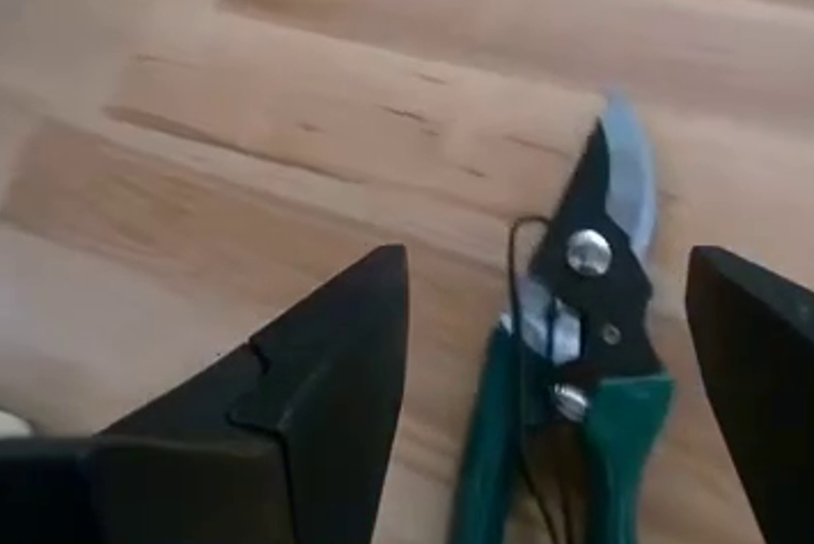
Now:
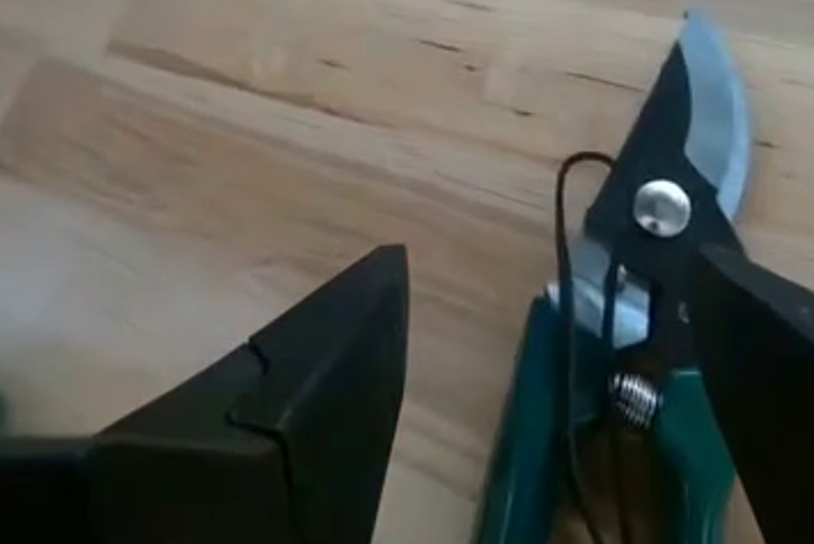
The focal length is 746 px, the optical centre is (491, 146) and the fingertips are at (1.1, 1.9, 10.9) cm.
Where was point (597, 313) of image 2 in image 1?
[540, 337]
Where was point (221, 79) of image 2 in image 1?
[213, 141]
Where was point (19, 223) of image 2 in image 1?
[35, 270]
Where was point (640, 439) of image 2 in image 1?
[574, 433]
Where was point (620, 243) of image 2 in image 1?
[556, 282]
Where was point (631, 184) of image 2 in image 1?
[565, 234]
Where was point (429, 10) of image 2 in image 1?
[391, 81]
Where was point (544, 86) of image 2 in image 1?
[491, 150]
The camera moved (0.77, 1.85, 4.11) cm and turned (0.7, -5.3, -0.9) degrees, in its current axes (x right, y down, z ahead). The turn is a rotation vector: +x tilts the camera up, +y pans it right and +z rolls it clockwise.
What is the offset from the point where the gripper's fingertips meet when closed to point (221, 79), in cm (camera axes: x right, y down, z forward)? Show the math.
Match in image 1: (213, 141)
Lens distortion: small
With the camera's turn undone = (213, 141) rotated by (-0.7, 5.3, 0.9) degrees = (289, 146)
Parallax in x = 289 − 221 = 68 px
Pixels from centre = 289 − 491 = -202 px
Depth = (focal length × move right − pixels from centre × move ahead) / parallax = (746 × 0.77 − (-202) × 4.11) / 68 = (574.42 − (-830.22)) / 68 = 1404.64 / 68 = 20.7 cm
Right of the camera = (x − centre x) × depth / focal length = (221 − 491) × 20.7 / 746 = -7.5 cm
Down from the camera = (y − centre y) × depth / focal length = (79 − 146) × 20.7 / 746 = -1.9 cm
From the fingertips = (right, down, depth) − fingertips = (-7.5, -1.9, 20.7) − (1.1, 1.9, 10.9) = (-8.6, -3.8, 9.8) cm
Between the fingers? no
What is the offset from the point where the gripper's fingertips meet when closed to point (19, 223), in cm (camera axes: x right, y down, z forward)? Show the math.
Match in image 1: (35, 270)
Lens distortion: small
With the camera's turn undone = (35, 270) rotated by (-0.7, 5.3, 0.9) degrees = (122, 267)
Parallax in x = 122 − 19 = 103 px
Pixels from centre = 122 − 491 = -369 px
Depth = (focal length × move right − pixels from centre × move ahead) / parallax = (746 × 0.77 − (-369) × 4.11) / 103 = (574.42 − (-1516.59)) / 103 = 2091.01 / 103 = 20.3 cm
Right of the camera ≈ -13.0 cm
Down from the camera ≈ 2.1 cm
From the fingertips = (right, down, depth) − fingertips = (-13.0, 2.1, 20.3) − (1.1, 1.9, 10.9) = (-14.1, 0.2, 9.4) cm
Between the fingers? no
